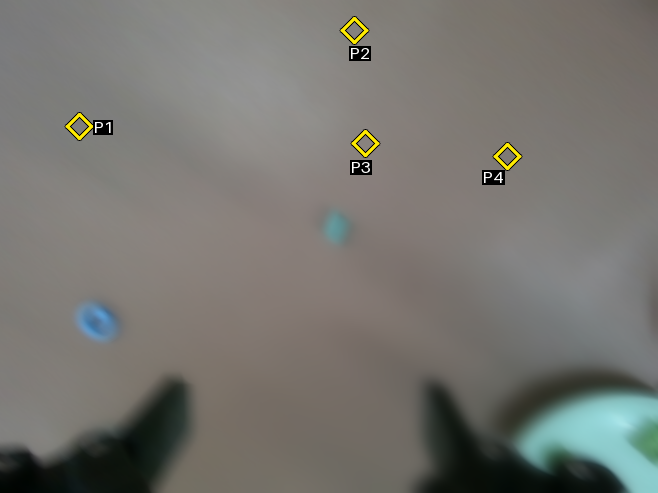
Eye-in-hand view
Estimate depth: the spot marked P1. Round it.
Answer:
14 inches
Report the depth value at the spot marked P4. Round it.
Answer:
13 inches
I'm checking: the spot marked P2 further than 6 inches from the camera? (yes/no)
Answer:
Yes
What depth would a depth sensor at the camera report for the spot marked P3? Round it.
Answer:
13 inches
